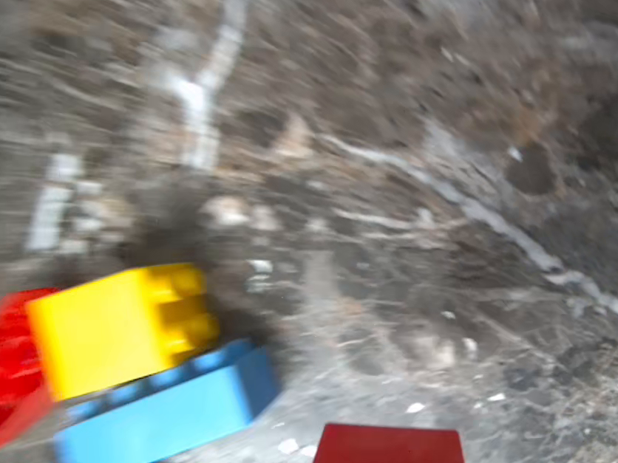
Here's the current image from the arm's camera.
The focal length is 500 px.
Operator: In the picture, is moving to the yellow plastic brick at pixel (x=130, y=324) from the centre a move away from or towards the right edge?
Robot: away from
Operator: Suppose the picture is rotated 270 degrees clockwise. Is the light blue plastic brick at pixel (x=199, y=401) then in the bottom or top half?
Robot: bottom
